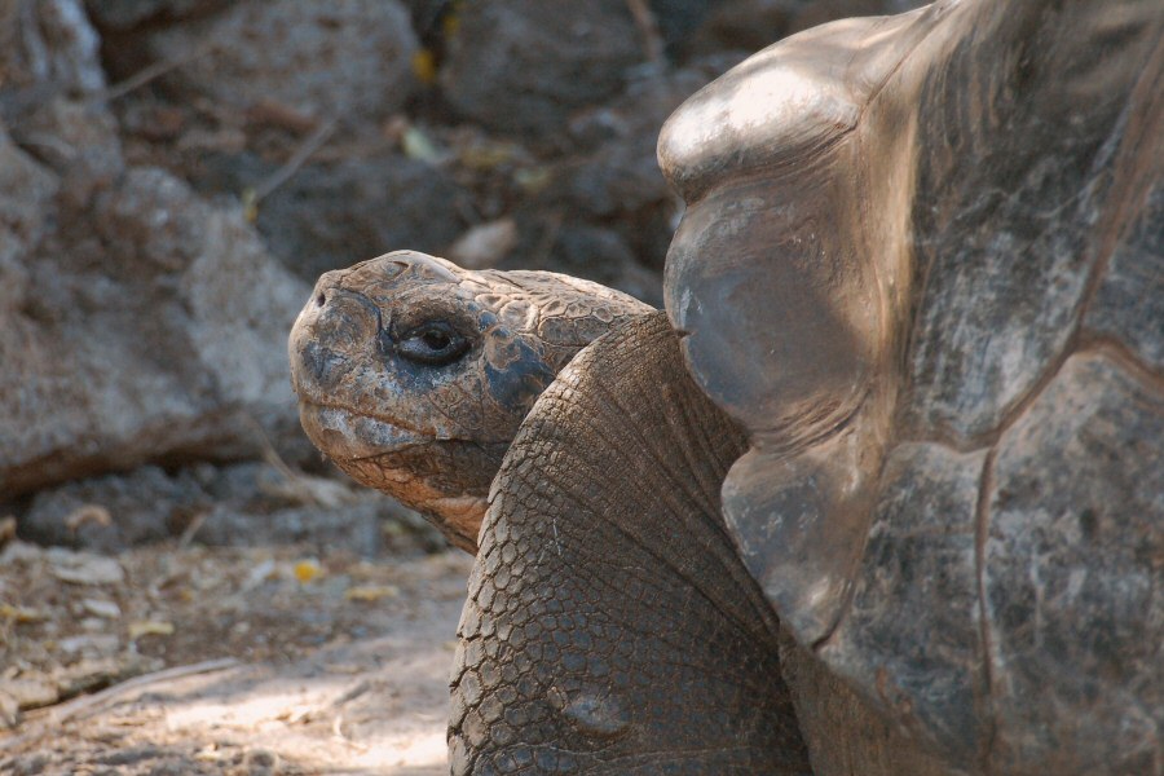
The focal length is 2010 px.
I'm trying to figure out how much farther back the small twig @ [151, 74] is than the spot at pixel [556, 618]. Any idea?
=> 0.922 m
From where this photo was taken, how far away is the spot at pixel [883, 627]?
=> 0.533 m
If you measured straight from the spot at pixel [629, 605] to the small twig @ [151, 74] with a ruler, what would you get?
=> 1.030 m
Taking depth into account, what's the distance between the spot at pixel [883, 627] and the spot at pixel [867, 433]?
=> 0.054 m
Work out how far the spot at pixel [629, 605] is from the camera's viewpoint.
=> 0.639 m
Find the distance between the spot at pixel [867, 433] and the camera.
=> 0.552 m
